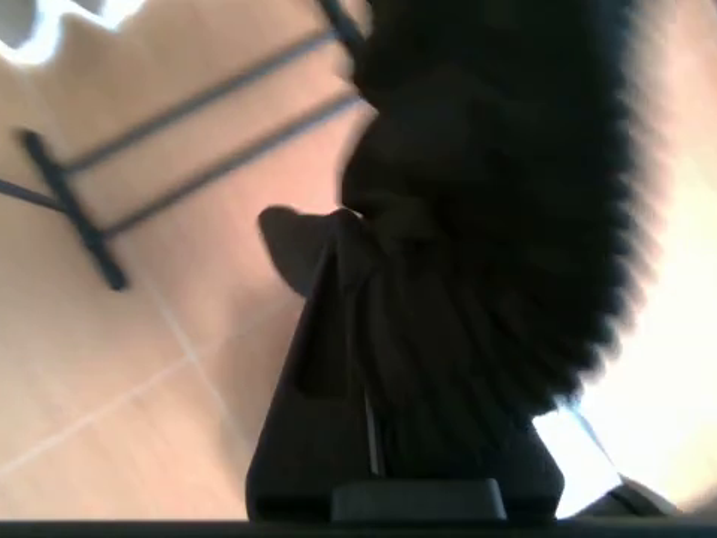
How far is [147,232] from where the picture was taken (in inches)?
43.56

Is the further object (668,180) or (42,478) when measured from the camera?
(668,180)

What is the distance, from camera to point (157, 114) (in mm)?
1111

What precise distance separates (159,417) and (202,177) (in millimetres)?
560

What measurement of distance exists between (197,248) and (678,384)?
50.79 inches

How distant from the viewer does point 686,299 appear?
4.403 feet

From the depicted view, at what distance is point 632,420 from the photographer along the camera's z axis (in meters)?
1.309

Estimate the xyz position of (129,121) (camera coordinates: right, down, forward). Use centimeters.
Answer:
(-52.5, -33.7, 110.0)

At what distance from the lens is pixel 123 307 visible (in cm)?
109.3

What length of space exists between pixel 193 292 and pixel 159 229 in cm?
16.4

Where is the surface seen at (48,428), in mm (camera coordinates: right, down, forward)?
(-687, 353, 1053)

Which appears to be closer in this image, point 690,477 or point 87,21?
point 87,21

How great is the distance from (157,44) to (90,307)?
62.3cm

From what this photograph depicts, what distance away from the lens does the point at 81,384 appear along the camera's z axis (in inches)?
42.12

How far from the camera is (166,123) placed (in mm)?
1113

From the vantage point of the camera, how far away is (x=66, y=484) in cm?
105.3

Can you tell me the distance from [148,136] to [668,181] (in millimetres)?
1333

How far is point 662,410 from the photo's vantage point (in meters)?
1.324

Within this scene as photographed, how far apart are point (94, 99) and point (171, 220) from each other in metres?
0.322

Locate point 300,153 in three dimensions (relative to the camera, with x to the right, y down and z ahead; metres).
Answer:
(-0.139, -0.277, 1.169)
